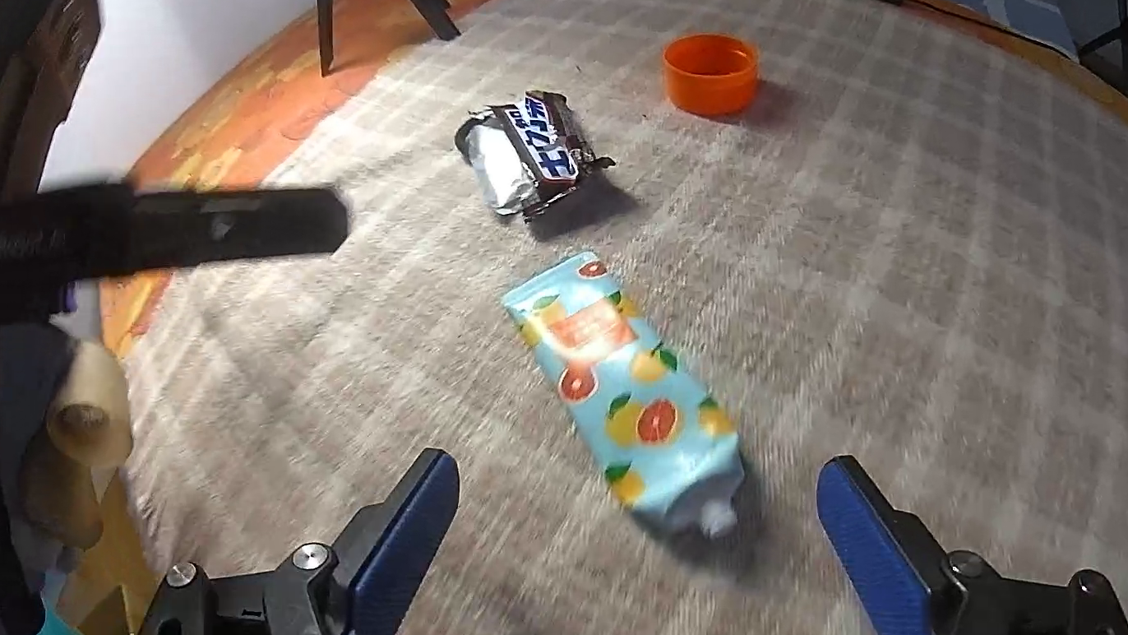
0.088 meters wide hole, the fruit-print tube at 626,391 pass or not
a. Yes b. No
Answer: a.
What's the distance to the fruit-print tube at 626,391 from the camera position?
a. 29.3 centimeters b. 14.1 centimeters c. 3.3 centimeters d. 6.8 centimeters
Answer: b.
